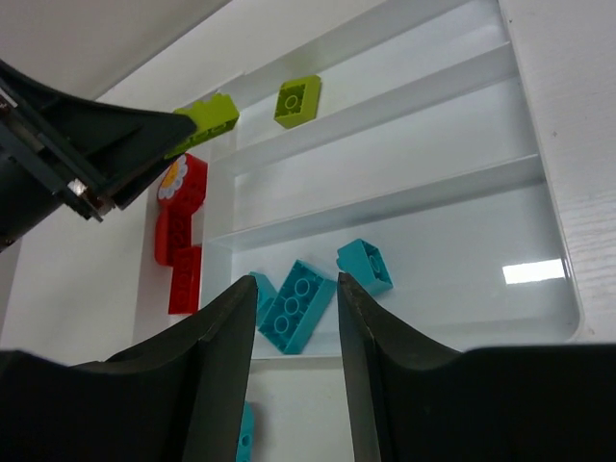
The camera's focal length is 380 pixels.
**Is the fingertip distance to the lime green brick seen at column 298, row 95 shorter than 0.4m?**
Yes

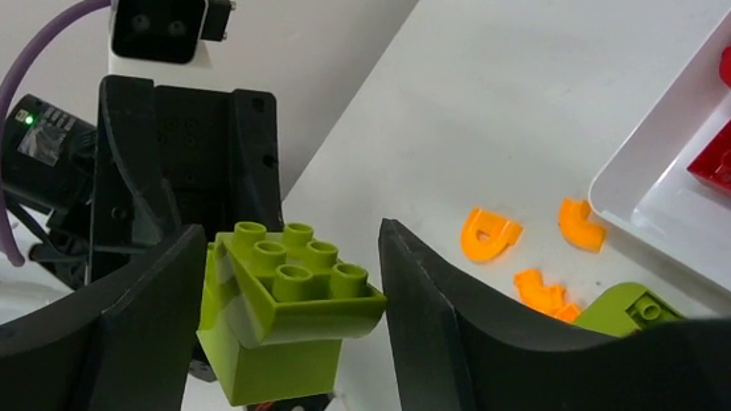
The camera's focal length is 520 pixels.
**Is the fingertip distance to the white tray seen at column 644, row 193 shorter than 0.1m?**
No

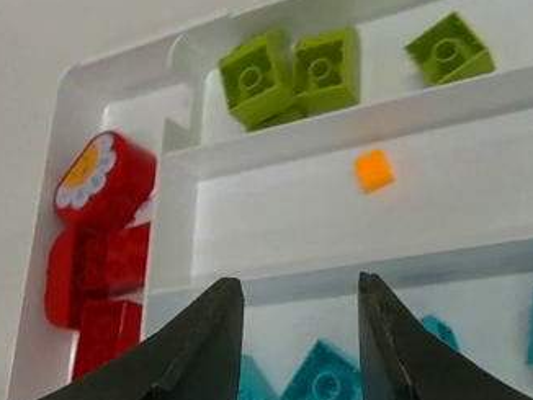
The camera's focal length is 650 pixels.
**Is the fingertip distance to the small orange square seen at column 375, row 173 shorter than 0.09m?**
No

